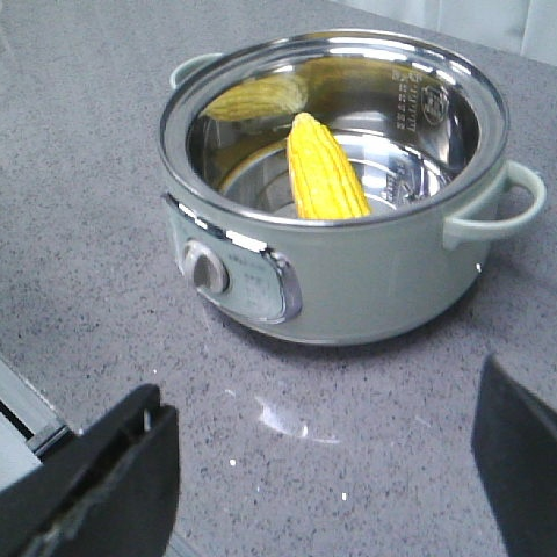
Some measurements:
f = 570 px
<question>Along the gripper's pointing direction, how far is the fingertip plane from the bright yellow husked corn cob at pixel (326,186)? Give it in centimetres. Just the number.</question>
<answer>30.4</answer>
